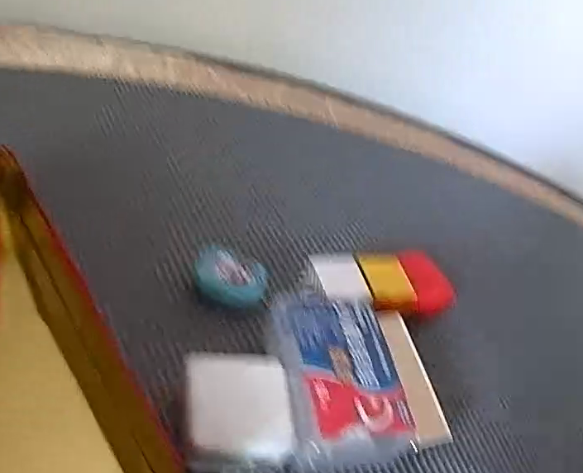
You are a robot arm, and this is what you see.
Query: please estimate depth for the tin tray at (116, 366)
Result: 19.6 cm
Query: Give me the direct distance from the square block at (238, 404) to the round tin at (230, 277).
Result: 8.9 cm
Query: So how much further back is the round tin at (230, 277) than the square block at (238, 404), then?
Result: 7.2 cm
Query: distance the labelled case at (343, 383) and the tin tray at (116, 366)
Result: 10.7 cm
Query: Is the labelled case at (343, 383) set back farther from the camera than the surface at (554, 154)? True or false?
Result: False
